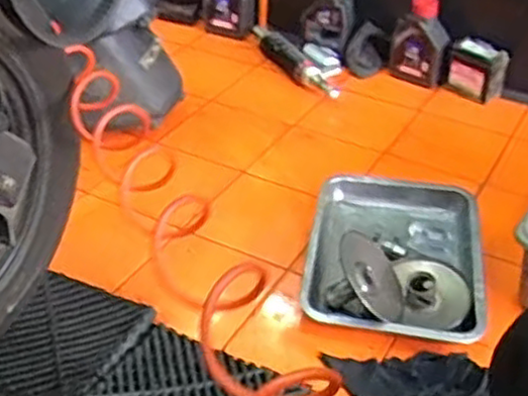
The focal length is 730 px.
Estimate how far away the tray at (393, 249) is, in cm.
111.4
